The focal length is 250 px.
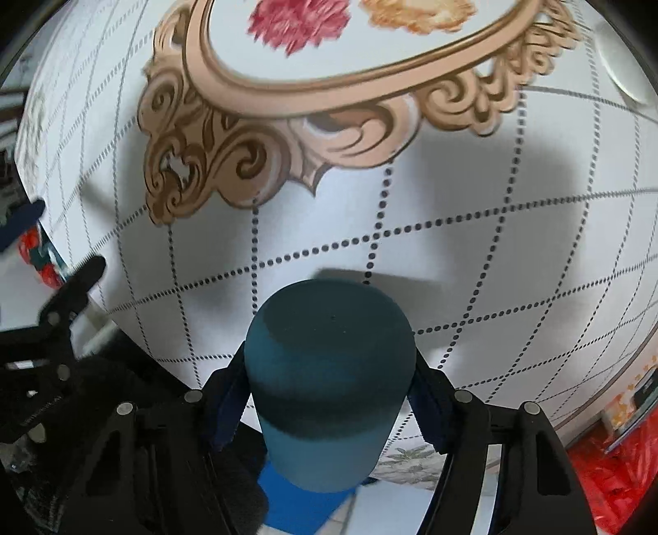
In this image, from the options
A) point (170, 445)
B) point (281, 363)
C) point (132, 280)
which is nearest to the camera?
point (170, 445)

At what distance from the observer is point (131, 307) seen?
140mm

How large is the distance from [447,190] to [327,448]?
0.104m

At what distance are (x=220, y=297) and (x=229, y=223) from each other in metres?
0.038

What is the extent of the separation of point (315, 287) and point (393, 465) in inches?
7.07

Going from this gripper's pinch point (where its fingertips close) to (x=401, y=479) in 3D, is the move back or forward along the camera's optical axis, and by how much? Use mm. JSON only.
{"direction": "forward", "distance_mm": 50}

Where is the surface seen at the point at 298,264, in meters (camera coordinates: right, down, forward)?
(-0.011, -0.006, 0.099)

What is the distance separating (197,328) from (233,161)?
9.4cm

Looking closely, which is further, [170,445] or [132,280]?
[132,280]

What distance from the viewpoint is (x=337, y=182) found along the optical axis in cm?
8.2

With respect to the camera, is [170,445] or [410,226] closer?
[170,445]

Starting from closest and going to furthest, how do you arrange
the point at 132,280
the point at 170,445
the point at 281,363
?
the point at 170,445
the point at 281,363
the point at 132,280

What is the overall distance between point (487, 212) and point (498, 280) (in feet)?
0.093

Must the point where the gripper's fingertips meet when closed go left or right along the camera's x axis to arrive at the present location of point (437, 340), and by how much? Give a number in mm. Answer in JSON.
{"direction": "right", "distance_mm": 48}

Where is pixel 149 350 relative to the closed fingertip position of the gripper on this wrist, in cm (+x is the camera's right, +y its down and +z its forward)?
(-14.4, 2.0, 3.0)

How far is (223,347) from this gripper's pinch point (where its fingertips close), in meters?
0.060

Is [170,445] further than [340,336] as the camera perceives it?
No

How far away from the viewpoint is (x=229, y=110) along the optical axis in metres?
0.075

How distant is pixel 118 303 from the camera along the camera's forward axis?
144 mm

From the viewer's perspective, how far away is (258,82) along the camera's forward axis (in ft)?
0.226

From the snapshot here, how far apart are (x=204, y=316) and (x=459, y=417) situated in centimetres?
12.6

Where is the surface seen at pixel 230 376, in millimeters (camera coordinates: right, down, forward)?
(-37, 36, 85)

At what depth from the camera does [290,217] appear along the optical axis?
0.091m

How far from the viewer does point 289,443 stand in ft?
0.277

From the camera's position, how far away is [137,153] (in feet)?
0.287

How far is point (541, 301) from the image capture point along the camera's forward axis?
0.084m

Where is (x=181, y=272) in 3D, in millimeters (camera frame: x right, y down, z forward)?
(-74, -4, 113)
